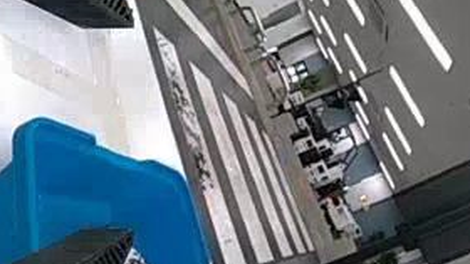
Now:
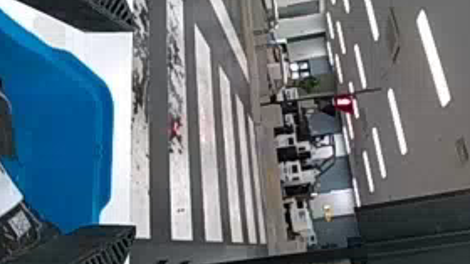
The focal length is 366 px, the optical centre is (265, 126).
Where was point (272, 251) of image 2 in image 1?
[323, 255]
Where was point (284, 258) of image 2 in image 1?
[342, 260]
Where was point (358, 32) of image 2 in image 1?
[344, 21]
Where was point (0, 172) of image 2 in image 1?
out of view
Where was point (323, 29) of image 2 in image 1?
[309, 27]
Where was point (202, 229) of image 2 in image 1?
[252, 253]
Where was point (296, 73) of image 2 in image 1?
[295, 76]
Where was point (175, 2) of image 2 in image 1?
[167, 48]
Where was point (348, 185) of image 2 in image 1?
[377, 170]
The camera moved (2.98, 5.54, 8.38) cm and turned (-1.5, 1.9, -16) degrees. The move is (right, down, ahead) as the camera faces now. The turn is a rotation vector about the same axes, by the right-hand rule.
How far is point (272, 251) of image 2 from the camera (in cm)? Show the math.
Match in image 1: (323, 255)
Lens distortion: small
With the camera's turn undone = (323, 255) rotated by (1.5, -1.9, 16) degrees = (274, 253)
Parallax in x = 274 - 272 = 2 px, too small to triangulate
Estimated depth ≈ 669.0 cm
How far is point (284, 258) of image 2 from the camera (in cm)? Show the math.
Match in image 1: (342, 260)
Lens distortion: small
With the camera's turn undone = (342, 260) rotated by (1.5, -1.9, 16) degrees = (291, 263)
Parallax in x = 291 - 284 = 7 px, too small to triangulate
Estimated depth ≈ 146.0 cm
